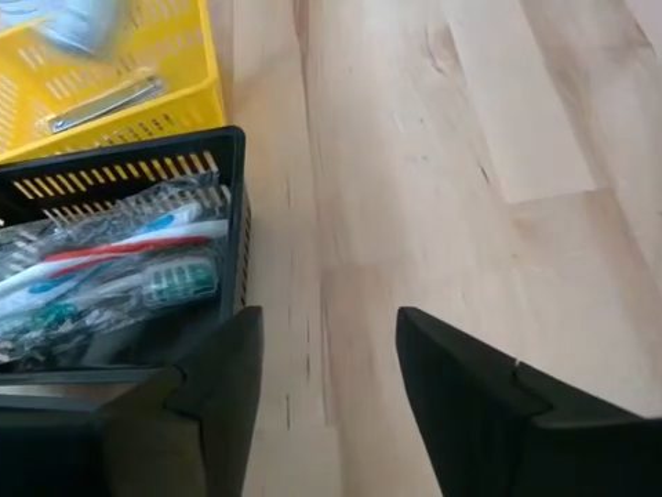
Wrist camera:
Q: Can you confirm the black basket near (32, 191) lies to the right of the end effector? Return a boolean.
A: false
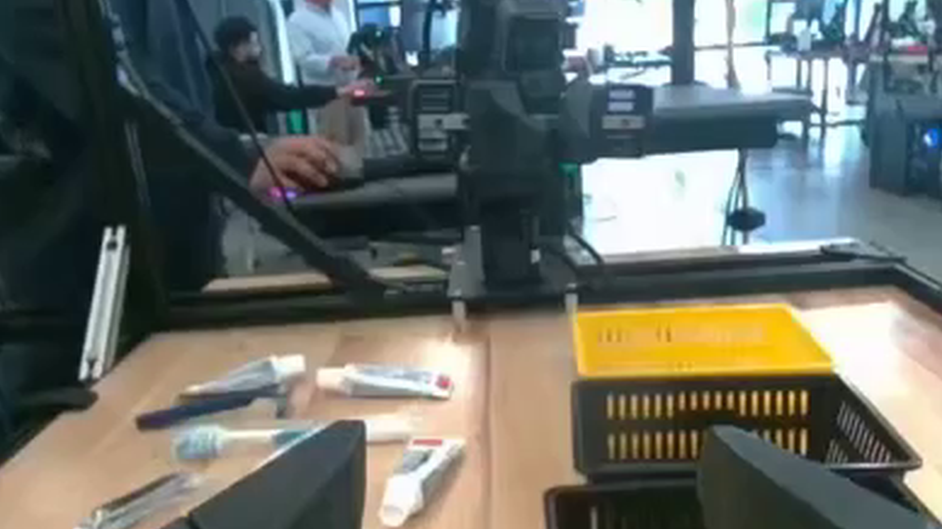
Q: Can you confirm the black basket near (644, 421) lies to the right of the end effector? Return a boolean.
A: true
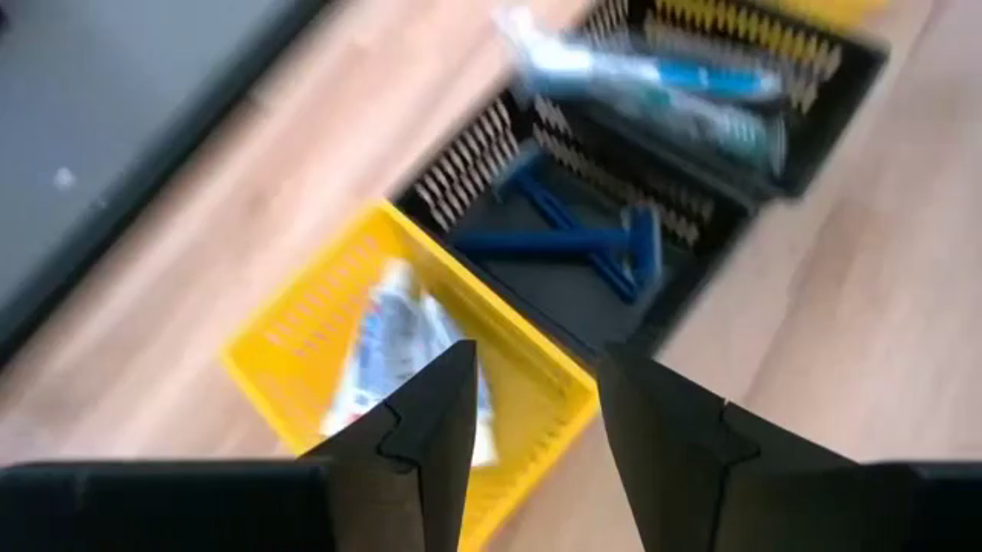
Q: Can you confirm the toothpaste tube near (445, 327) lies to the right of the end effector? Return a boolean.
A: false
